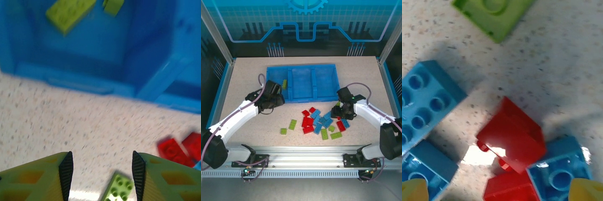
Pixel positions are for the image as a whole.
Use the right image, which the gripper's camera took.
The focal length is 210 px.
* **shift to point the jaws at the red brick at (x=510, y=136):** right by 0.6 centimetres, then up by 1.6 centimetres
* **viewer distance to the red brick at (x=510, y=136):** 10.2 centimetres
